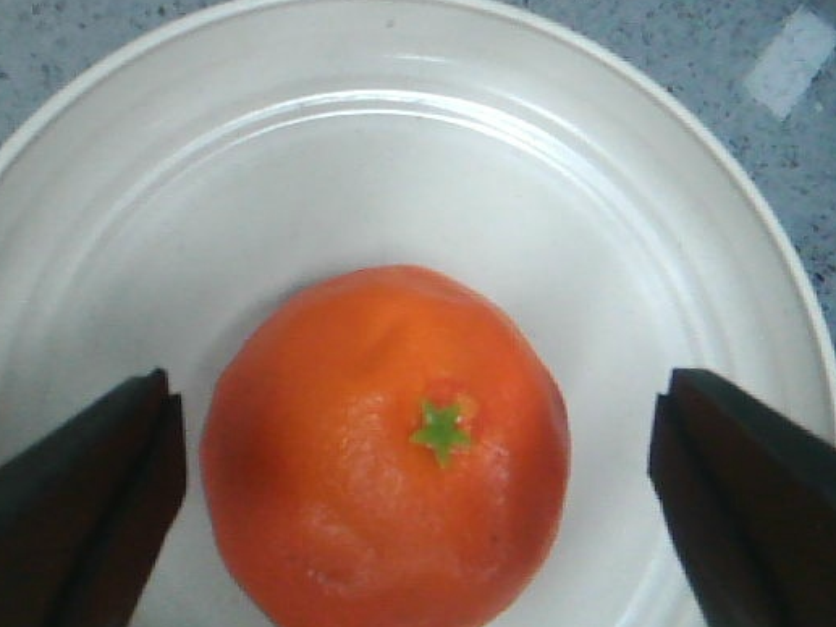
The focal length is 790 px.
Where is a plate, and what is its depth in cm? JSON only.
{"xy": [287, 138], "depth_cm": 19.5}
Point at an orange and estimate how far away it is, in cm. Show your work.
Location: (384, 448)
Edge pixels: (207, 493), (567, 425)
Apparent size = √((567 − 207)² + (493 − 425)²) = 366 px
Actual size ≈ 6.4 cm
Depth = focal length × actual size ÷ apparent size = 790 × 6.4 ÷ 366 = 13.8 cm
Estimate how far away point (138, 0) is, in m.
0.204
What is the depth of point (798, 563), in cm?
7.8
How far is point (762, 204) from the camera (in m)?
0.193
